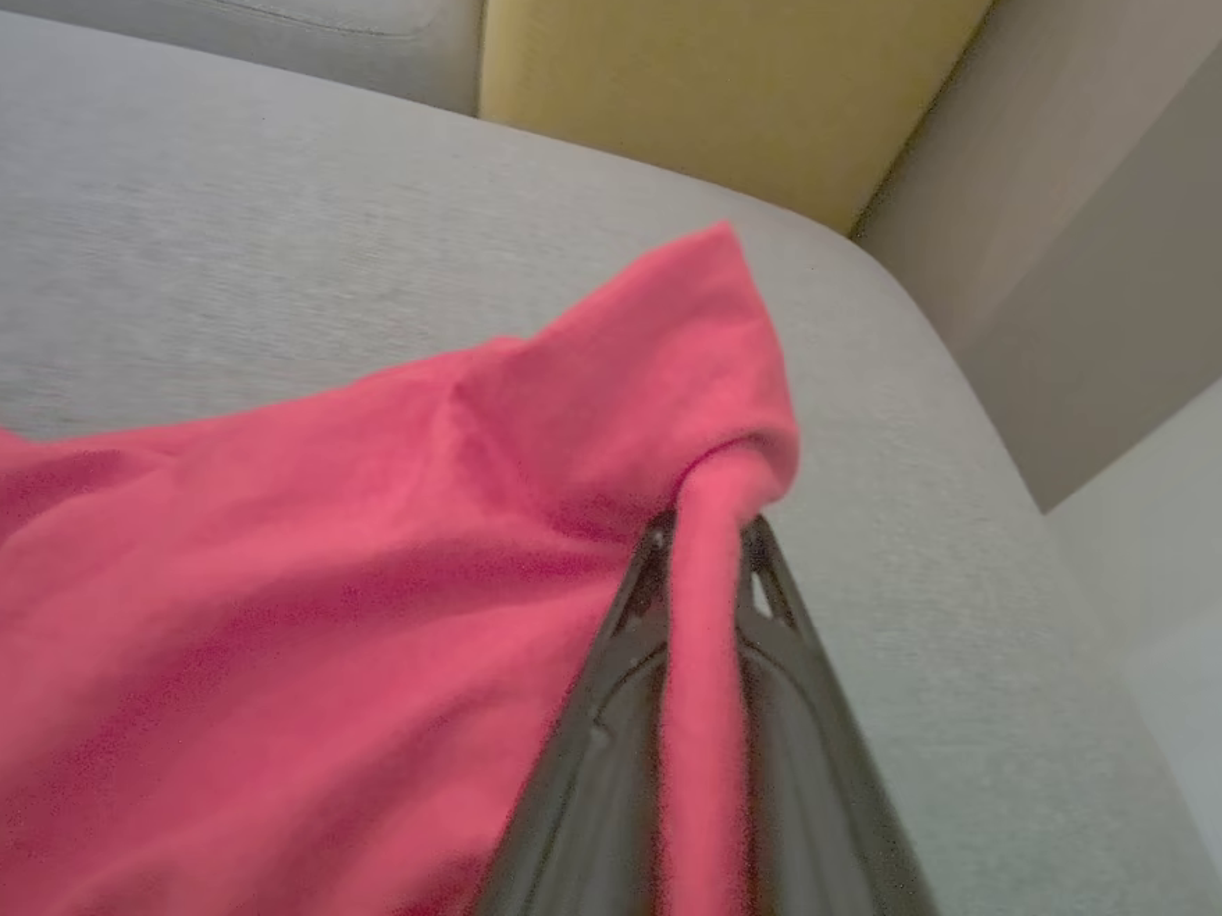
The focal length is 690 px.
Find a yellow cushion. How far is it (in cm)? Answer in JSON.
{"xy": [723, 45], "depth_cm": 42.1}
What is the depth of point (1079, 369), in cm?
46.6
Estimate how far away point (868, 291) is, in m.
0.441
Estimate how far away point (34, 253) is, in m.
0.199
